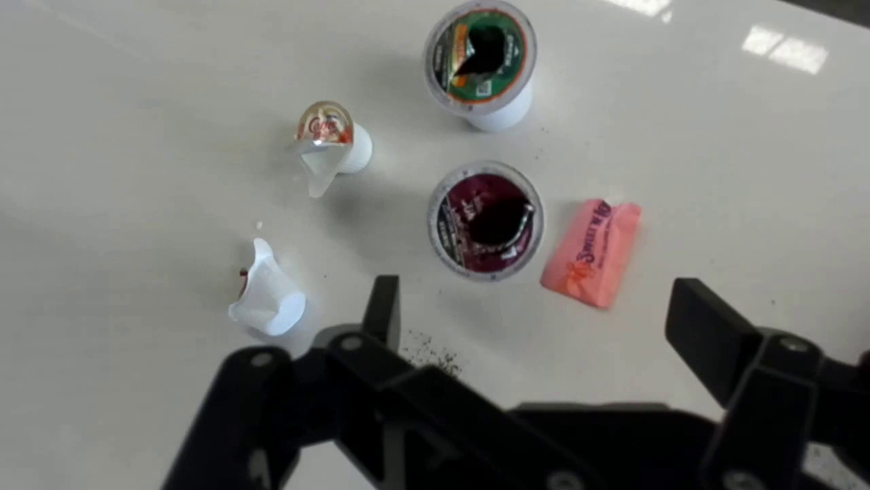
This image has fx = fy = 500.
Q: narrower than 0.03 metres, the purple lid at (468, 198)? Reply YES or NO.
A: NO
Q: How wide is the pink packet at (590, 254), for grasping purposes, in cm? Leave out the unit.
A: 3.2
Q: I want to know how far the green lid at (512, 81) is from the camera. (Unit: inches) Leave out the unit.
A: 8.0
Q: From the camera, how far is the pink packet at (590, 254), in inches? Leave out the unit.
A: 8.8
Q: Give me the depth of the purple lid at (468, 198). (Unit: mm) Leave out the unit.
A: 204
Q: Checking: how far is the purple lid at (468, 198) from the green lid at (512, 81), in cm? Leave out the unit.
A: 5.1
